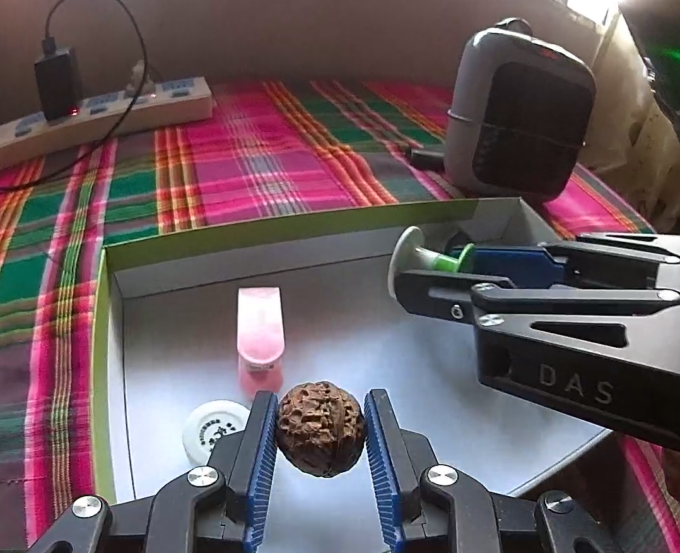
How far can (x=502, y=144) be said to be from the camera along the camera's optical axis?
0.839ft

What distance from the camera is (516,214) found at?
0.764 feet

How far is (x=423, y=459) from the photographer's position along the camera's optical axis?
8.2 cm

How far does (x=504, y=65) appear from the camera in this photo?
21.9 cm

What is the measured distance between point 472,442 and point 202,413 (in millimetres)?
108

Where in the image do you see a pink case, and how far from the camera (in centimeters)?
[261,338], 14.1 centimeters

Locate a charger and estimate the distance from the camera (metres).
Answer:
[58,84], 0.262 metres

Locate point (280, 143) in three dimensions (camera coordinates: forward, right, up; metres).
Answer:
(0.315, -0.049, 0.113)

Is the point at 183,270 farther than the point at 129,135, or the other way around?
the point at 129,135

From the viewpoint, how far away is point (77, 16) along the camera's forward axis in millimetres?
316

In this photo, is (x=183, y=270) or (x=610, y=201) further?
(x=610, y=201)

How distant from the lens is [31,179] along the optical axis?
0.249 meters

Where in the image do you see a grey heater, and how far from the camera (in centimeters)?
(520,126), 24.7 centimeters

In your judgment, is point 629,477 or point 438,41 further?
point 438,41

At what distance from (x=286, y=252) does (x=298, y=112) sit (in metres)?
0.242

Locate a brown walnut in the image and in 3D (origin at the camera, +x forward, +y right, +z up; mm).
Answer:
(319, 429), at (100, -5, -42)

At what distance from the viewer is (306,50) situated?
458 mm

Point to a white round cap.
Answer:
[217, 432]

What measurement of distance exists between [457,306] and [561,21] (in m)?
0.712

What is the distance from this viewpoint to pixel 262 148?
1.005ft

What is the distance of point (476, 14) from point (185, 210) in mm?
541

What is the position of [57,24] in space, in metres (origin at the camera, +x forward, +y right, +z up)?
(0.309, -0.342, 0.324)

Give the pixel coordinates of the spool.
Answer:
(431, 257)
